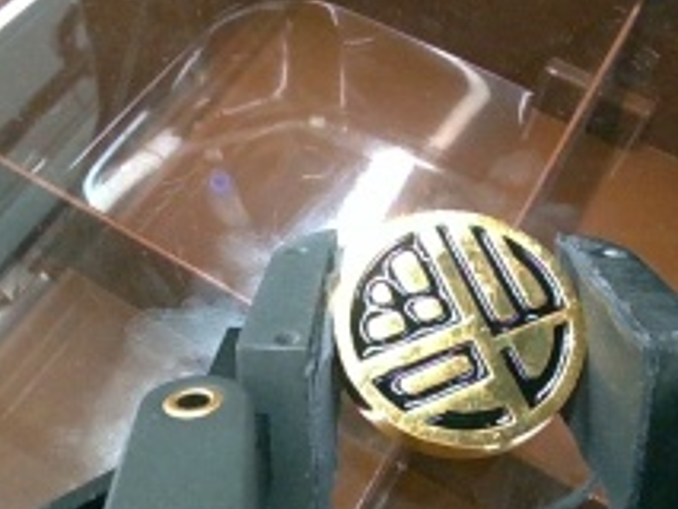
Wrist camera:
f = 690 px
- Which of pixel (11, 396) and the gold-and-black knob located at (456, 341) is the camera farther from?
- pixel (11, 396)
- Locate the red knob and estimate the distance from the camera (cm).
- I can't answer that: there isn't a red knob in the photo.
